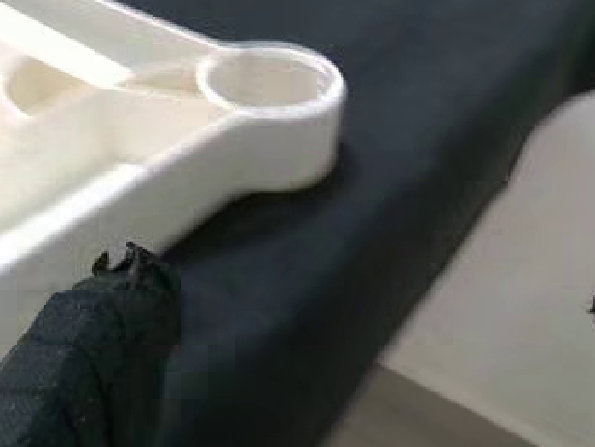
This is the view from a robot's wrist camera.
[request] How far is the point at (554, 12) beyond the point at (108, 145) as seen from the camera?
[a] 20 cm
[b] 10 cm
[c] 42 cm
[d] 89 cm
[reply] a
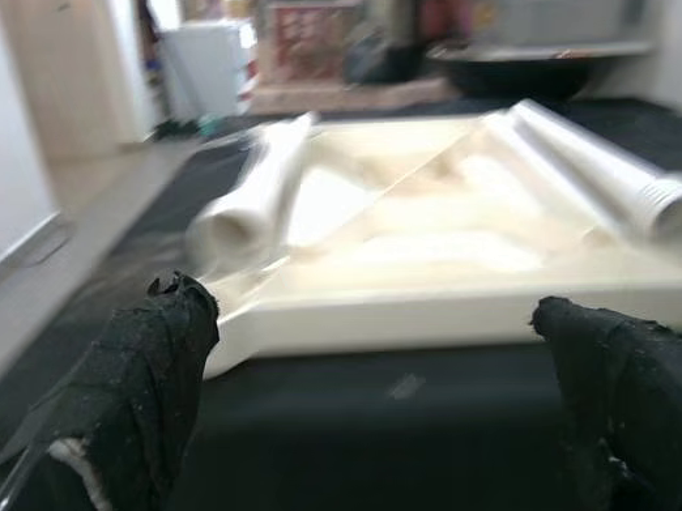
[request] How far is the point at (516, 26) beyond the point at (602, 234) as seen from the camera?
[a] 133 cm
[b] 209 cm
[c] 54 cm
[d] 85 cm
[reply] c
